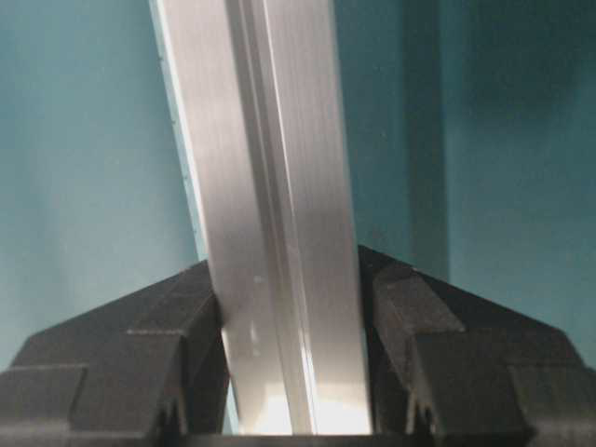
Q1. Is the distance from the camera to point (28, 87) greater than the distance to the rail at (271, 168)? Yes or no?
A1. Yes

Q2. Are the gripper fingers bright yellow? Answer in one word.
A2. No

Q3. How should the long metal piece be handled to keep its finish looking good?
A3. Grip it firmly but gently with clean, soft pads so the surface doesn't get scratched.

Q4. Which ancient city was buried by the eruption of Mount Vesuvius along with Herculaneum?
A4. Pompeii

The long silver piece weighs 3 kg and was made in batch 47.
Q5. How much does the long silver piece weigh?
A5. The long silver piece weighs 3 kg.

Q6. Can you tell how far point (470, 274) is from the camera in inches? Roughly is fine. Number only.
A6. 8

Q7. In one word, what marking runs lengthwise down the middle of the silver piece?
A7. Groove

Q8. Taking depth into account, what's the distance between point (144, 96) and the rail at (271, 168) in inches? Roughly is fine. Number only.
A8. 4

